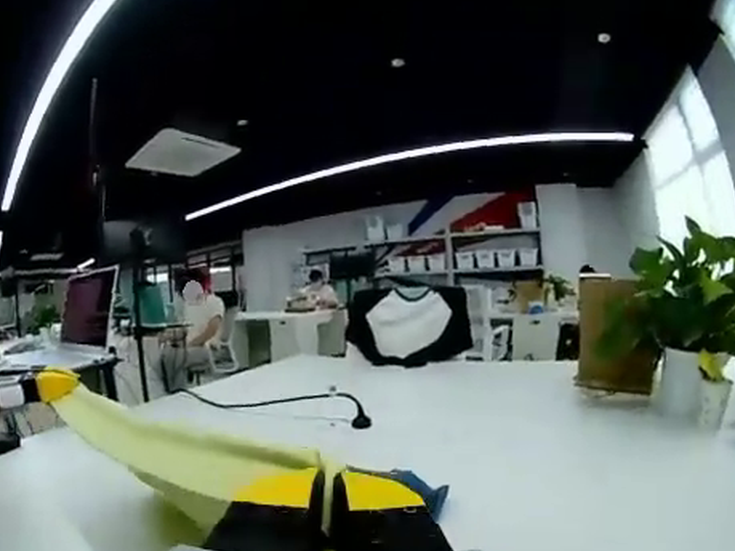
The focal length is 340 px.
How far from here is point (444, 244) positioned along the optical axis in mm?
5289

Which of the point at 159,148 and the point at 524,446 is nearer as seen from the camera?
the point at 524,446

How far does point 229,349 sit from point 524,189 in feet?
15.682

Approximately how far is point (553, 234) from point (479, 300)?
9.866 feet

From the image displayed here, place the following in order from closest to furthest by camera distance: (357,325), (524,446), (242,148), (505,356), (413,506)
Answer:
(413,506), (524,446), (357,325), (505,356), (242,148)

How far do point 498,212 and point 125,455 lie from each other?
5.501m

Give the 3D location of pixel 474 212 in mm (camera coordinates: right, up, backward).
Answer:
(1737, 1045, -5223)

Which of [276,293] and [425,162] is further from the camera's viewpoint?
[276,293]

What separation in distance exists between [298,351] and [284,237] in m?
3.380

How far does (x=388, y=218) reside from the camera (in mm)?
5818

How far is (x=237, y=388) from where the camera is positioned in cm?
83.0

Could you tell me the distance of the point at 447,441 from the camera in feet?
1.611

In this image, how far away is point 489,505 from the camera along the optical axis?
304mm

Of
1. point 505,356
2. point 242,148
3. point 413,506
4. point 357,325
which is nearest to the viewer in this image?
point 413,506

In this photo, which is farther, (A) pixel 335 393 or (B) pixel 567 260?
(B) pixel 567 260

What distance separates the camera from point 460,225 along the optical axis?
529.0cm

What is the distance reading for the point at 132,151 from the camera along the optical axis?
2741mm

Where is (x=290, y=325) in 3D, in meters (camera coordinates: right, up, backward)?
(-0.844, -0.550, -3.620)

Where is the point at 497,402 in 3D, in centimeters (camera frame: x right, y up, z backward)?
(28.6, -26.3, -65.3)

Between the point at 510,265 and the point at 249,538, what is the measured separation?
16.851 ft

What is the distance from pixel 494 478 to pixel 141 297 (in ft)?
6.782

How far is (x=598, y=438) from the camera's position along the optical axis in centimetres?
41.4

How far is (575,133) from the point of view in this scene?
300.6 cm
